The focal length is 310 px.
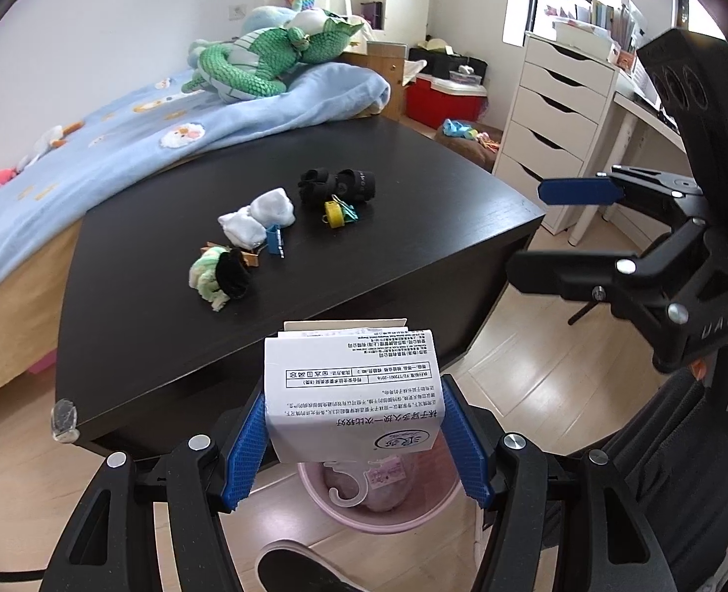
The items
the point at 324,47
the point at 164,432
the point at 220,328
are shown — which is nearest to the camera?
the point at 220,328

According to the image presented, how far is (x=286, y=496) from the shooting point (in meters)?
0.44

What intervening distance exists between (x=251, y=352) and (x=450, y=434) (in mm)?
161

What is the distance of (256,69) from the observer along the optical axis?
467 millimetres

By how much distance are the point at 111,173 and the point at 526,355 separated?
932 mm

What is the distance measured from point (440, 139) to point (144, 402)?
59.51 inches

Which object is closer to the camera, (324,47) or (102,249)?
(102,249)

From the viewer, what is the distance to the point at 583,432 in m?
0.52

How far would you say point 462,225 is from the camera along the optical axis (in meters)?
0.31

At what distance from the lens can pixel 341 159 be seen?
39.6 cm

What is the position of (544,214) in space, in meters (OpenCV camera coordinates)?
(0.242, -0.111, 0.347)

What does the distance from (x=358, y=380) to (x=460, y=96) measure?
175.6 centimetres

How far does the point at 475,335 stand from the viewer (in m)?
0.56

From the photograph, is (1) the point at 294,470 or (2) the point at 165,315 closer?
(2) the point at 165,315

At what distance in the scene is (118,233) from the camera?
29.2cm

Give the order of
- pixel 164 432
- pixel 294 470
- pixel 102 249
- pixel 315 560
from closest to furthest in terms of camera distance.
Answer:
pixel 164 432, pixel 102 249, pixel 315 560, pixel 294 470

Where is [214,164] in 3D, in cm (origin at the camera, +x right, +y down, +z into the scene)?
(-22.8, -20.5, 39.8)

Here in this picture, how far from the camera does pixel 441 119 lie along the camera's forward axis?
146.1 centimetres

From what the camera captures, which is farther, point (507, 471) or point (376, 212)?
point (376, 212)

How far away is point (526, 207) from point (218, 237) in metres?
0.37

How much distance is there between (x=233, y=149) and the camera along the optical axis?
432 mm

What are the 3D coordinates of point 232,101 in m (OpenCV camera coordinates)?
(-0.277, -0.419, 0.509)

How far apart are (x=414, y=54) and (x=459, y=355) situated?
1721 mm
